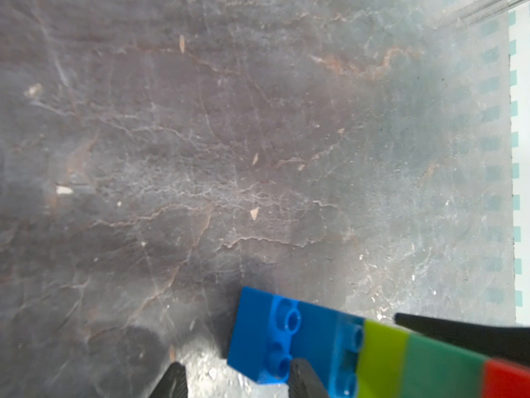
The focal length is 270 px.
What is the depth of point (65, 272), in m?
0.084
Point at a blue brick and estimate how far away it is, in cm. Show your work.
Position in the image: (267, 325)
Edge pixels: (233, 330), (291, 345)
Size in pixels = sqrt((291 - 233)^2 + (345 - 330)^2) = 60 px
Real size ≈ 2.4 cm
Distance from the camera = focal length * real size / size in pixels = 270 * 2.4 / 60 = 10.8 cm
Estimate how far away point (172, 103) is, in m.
0.107
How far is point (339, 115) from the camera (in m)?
0.176
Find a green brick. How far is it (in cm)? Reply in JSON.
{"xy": [443, 369], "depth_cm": 7.6}
